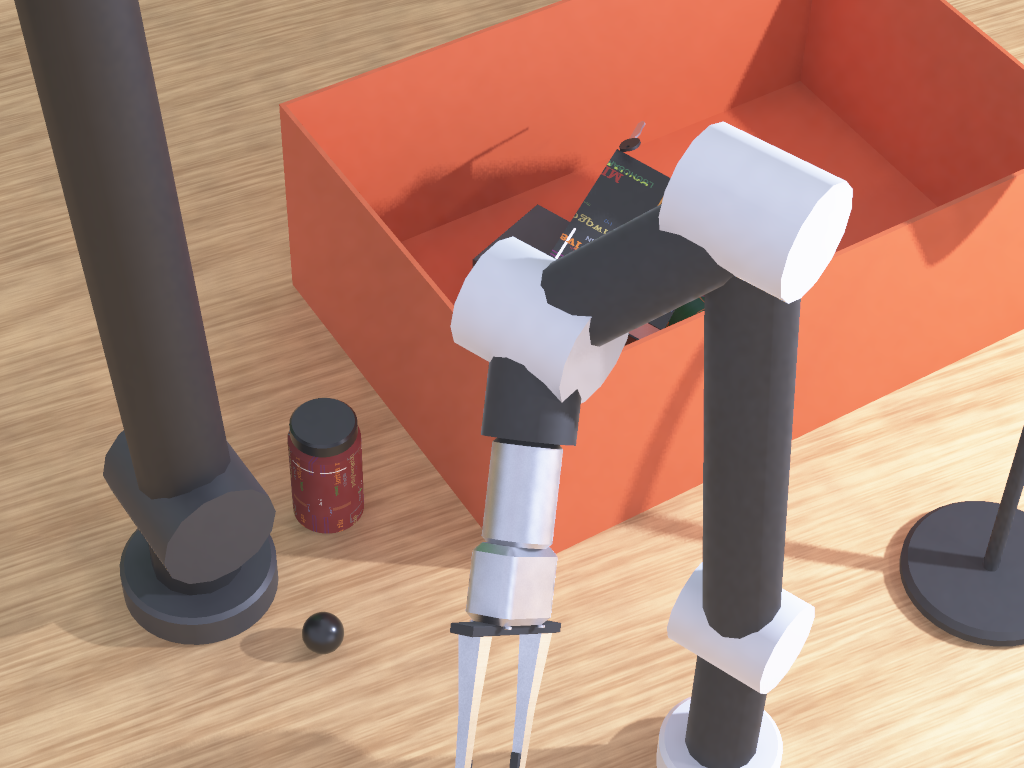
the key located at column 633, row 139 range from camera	1.96 m
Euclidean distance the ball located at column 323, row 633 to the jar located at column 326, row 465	0.14 m
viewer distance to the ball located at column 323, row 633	1.73 m
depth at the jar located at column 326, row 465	1.76 m
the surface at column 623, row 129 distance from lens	2.15 m
